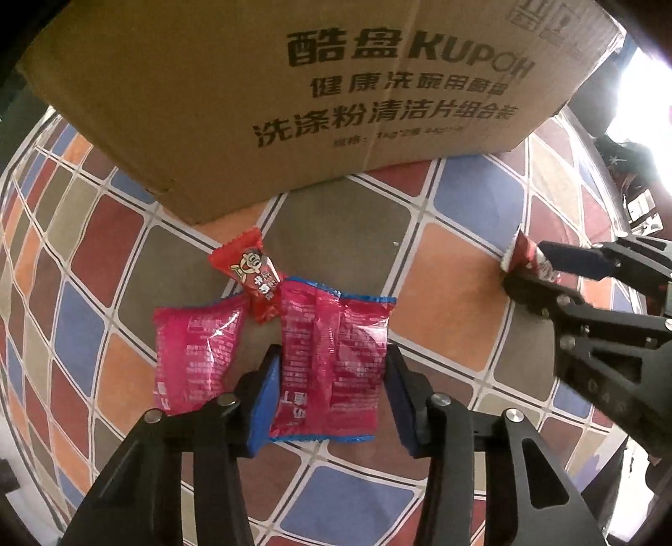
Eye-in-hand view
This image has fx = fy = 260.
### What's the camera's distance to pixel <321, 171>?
About 12.2 centimeters.

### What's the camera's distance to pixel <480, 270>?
About 13.6 centimeters.

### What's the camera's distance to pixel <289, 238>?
About 13.4 centimeters.

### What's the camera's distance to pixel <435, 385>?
About 12.6 centimeters.

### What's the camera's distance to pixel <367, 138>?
About 10.3 centimeters.

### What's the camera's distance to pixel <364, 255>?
About 13.4 centimeters.

